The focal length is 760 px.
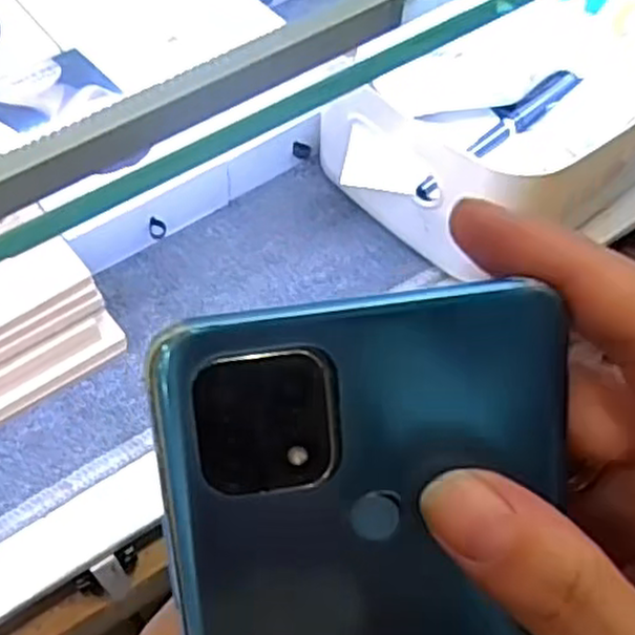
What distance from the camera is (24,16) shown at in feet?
2.104

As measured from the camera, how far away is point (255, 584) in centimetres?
15.4

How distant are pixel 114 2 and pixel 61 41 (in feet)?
0.220

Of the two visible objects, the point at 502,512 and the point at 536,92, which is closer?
the point at 502,512

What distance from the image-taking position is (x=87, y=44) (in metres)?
0.622

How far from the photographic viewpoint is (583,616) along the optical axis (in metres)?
0.126

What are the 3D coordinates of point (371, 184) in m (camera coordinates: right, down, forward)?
(0.035, -0.089, 0.525)

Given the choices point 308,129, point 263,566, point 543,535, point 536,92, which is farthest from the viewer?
point 308,129

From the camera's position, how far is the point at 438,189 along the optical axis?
0.509 meters

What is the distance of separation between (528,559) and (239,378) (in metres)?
0.057

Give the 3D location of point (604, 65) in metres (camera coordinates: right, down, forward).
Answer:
(0.189, -0.167, 0.549)

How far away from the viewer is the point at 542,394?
0.472ft

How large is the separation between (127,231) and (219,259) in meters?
0.072

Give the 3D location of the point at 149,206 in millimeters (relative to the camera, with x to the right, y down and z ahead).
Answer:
(-121, -79, 539)

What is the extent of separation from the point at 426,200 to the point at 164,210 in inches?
7.27

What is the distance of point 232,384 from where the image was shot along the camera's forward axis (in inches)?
5.04

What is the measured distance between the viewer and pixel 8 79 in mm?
592

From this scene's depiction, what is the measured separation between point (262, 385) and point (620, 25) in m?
0.556

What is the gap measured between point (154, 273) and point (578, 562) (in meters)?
0.454

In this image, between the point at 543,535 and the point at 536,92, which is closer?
the point at 543,535

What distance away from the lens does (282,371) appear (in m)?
0.129

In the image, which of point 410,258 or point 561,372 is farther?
point 410,258

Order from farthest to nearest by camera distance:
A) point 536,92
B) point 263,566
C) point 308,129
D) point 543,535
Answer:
point 308,129 → point 536,92 → point 263,566 → point 543,535
